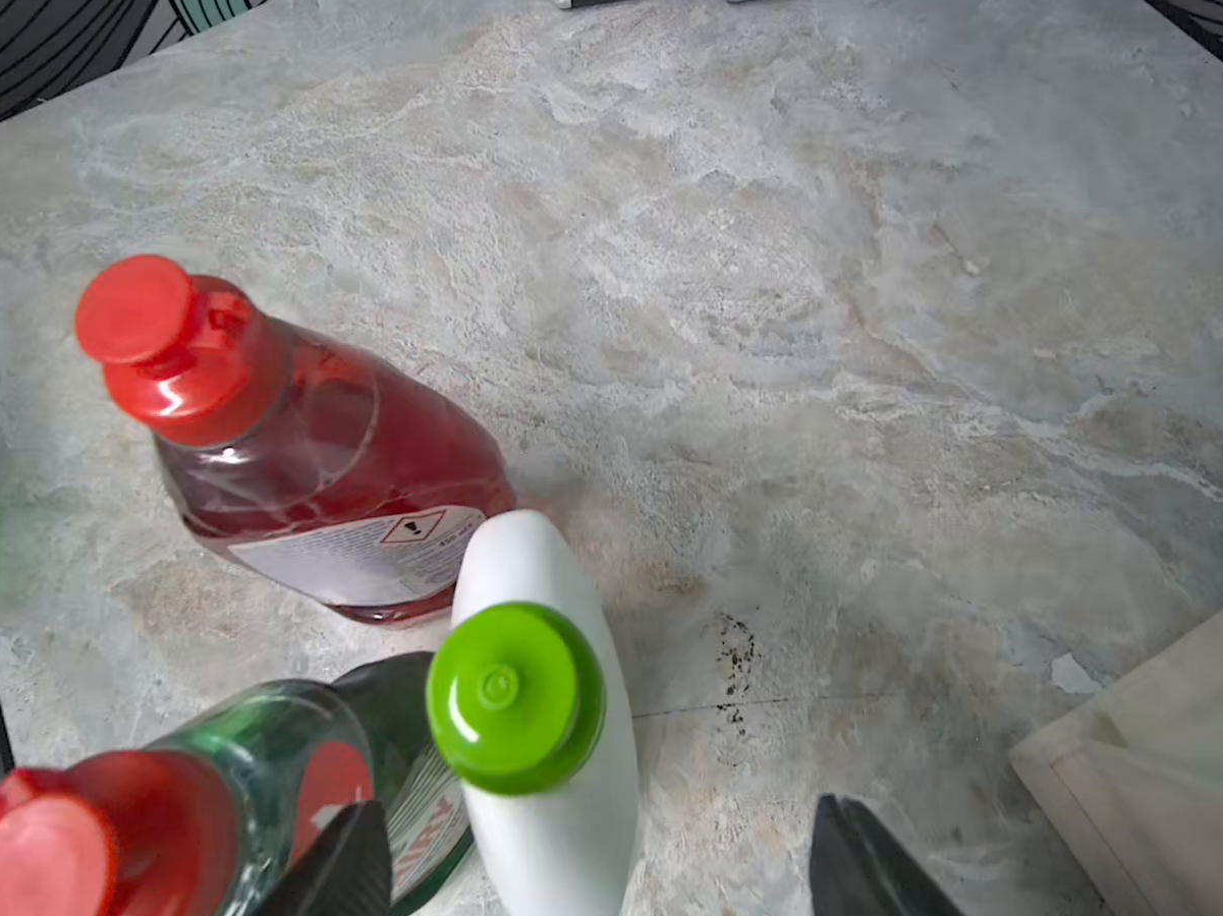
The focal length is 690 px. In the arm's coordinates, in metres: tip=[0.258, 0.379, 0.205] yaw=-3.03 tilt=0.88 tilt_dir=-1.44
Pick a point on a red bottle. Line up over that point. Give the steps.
Red bottle: at (334, 476)
Where the gripper would land: (594, 825)
Offset right in the picture ≈ -0.061 m
Offset up in the picture ≈ 0.067 m
Picture right, in the arm's axes = (cos(yaw), sin(yaw)) = (cos(-3.03), sin(-3.03)) = (-0.994, -0.111)
Picture up, in the arm's axes = (-sin(yaw), cos(yaw)) = (0.111, -0.994)
Move = offset right * picture right + offset up * picture up = -0.061 * (-0.994, -0.111) + 0.067 * (0.111, -0.994) = (0.068, -0.060) m
New position = tip + move = (0.258, 0.379) + (0.068, -0.060) = (0.326, 0.319) m
Distance to move = sqrt(0.068^2 + (-0.060)^2) = 0.091 m
Lined up already (within 0.02 m)? 0.091 >= 0.02, so no
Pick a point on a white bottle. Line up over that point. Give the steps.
White bottle: at (523, 684)
Where the gripper would land: (594, 825)
Offset right in the picture ≈ -0.010 m
Offset up in the picture ≈ 0.020 m
Picture right, in the arm's axes = (cos(yaw), sin(yaw)) = (cos(-3.03), sin(-3.03)) = (-0.994, -0.111)
Picture up, in the arm's axes = (-sin(yaw), cos(yaw)) = (0.111, -0.994)
Move = offset right * picture right + offset up * picture up = -0.010 * (-0.994, -0.111) + 0.020 * (0.111, -0.994) = (0.012, -0.019) m
New position = tip + move = (0.258, 0.379) + (0.012, -0.019) = (0.270, 0.360) m
Distance to move = sqrt(0.012^2 + (-0.019)^2) = 0.022 m
Lined up already (within 0.02 m)? 0.022 >= 0.02, so no
